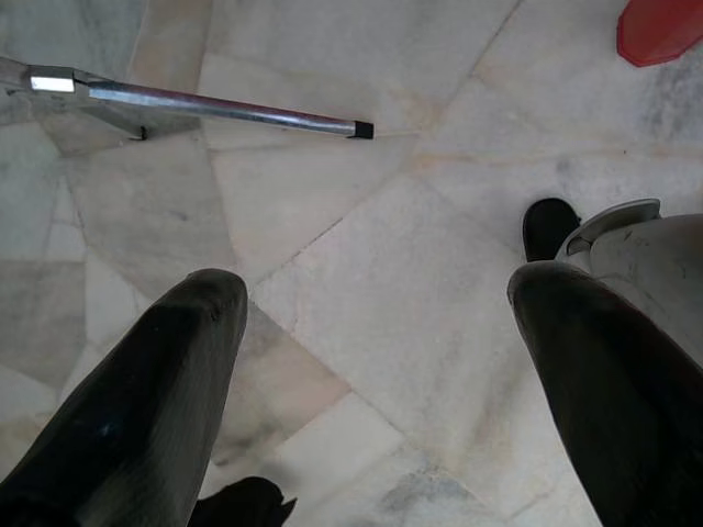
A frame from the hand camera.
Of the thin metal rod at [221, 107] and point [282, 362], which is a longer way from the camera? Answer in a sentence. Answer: In terms of distance to the camera, between the thin metal rod at [221, 107] and point [282, 362] the larger belongs to point [282, 362].
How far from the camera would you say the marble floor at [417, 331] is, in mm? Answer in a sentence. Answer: The distance between the lens and the marble floor at [417, 331] is 656 mm.
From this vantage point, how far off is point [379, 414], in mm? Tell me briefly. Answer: The camera is separated from point [379, 414] by 688 mm.
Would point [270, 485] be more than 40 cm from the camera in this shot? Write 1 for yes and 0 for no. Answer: 1
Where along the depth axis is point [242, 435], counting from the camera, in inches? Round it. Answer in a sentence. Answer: Seen from the camera, point [242, 435] lies at a depth of 30 in.
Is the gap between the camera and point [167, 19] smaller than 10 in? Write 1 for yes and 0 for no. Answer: 0
